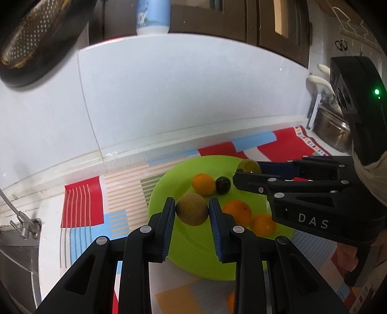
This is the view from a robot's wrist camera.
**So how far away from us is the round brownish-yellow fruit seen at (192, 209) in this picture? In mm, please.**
About 105 mm

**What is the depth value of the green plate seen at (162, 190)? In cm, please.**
About 22.1 cm

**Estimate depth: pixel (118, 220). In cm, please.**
About 19.5 cm

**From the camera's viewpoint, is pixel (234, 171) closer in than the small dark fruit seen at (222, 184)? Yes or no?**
No

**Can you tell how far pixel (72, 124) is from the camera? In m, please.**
About 0.185 m

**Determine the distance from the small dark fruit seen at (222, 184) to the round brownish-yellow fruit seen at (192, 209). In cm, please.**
About 12.5 cm

